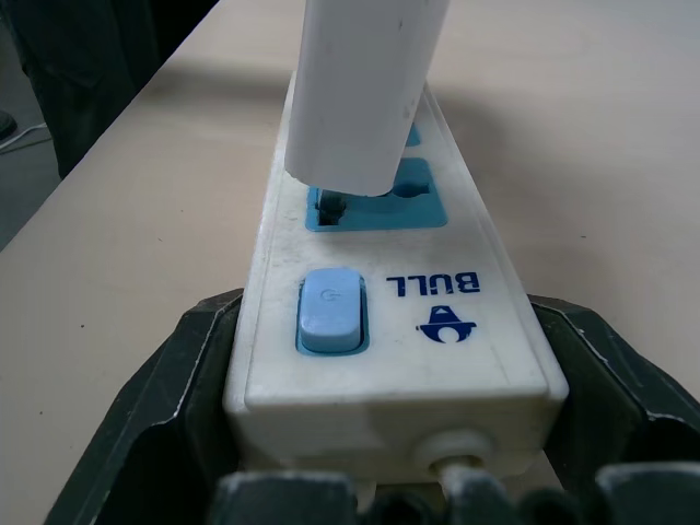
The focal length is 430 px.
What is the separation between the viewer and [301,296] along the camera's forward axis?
76 mm

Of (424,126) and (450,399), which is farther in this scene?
(424,126)

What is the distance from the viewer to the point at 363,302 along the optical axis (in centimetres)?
7.7

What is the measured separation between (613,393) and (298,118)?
66mm

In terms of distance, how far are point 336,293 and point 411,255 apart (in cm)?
1.8

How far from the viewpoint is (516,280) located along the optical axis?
80 mm

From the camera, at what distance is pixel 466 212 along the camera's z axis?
0.316ft

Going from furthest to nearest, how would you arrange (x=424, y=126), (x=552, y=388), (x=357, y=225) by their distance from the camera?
(x=424, y=126), (x=357, y=225), (x=552, y=388)

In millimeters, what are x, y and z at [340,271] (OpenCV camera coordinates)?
(-1, 2, 79)

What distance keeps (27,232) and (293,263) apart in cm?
12.5

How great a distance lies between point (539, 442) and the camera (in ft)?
0.230

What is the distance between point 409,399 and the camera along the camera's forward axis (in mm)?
65

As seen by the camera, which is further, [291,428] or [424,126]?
[424,126]

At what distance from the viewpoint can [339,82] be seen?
0.069 metres

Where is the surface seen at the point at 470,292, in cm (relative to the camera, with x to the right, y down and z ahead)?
(2.3, 0.5, 7.7)

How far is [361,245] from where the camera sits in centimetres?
8.6
